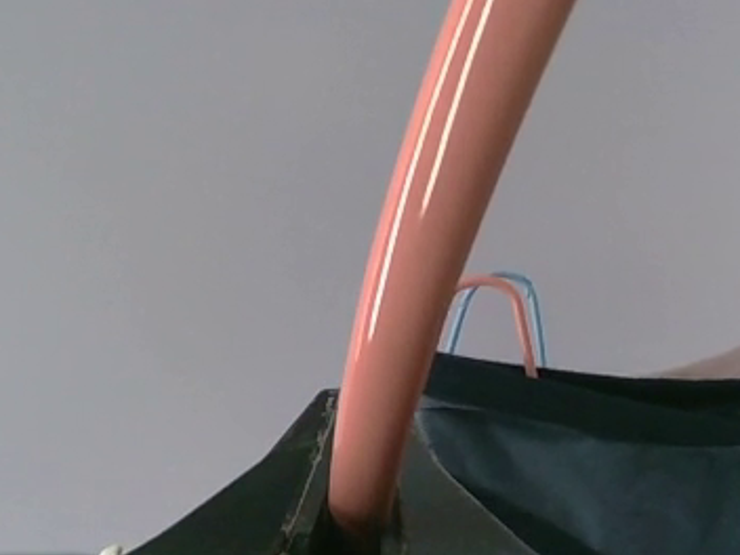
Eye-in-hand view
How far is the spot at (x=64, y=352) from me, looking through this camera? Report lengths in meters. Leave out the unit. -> 0.620
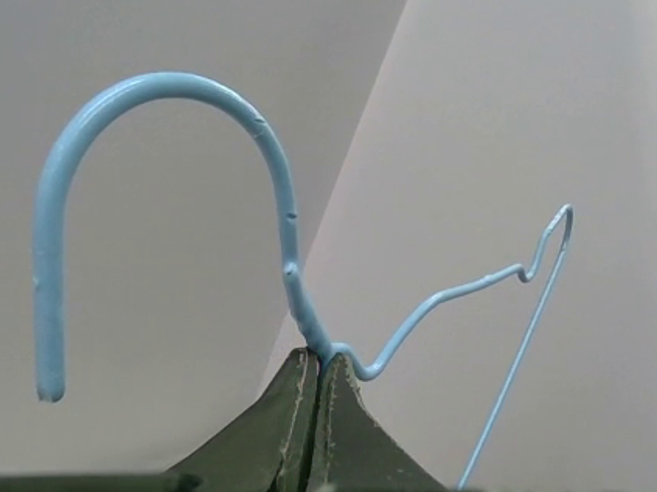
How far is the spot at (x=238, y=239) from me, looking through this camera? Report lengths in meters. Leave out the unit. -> 0.826
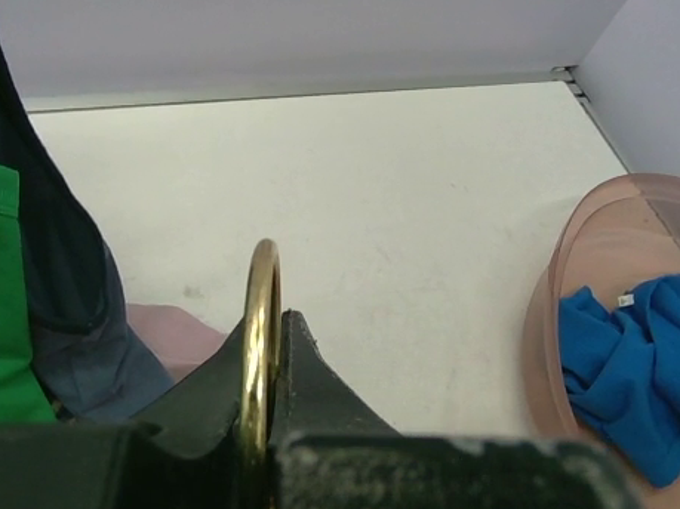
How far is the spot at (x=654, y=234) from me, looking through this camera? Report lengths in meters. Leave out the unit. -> 0.728
